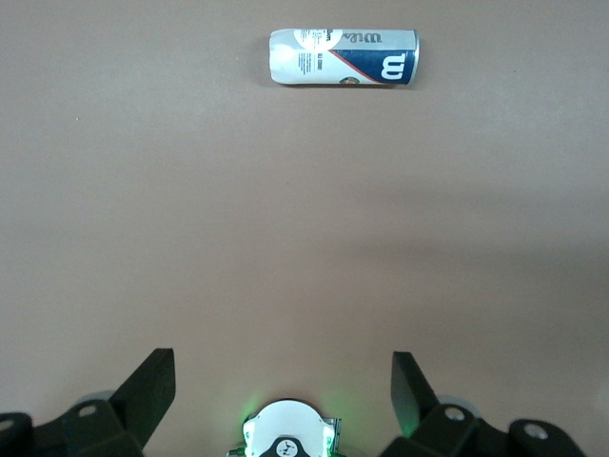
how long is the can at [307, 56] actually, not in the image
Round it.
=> About 21 cm.
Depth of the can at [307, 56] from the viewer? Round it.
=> Estimated at 52 cm.
